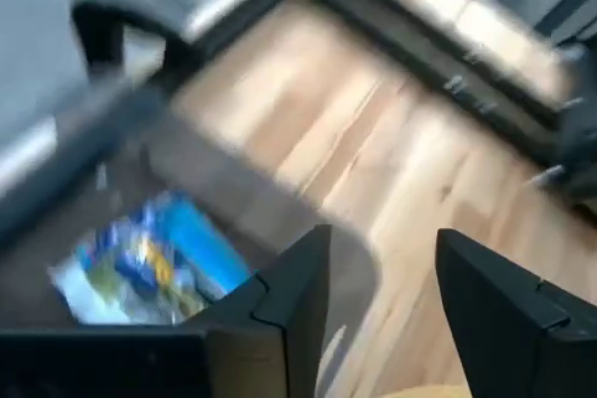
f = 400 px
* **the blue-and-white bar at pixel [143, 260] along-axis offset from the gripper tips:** 10 centimeters.
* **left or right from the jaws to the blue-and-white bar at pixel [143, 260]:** Left.
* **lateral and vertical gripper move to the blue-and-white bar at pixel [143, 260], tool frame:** Left: 13 centimeters, down: 7 centimeters.
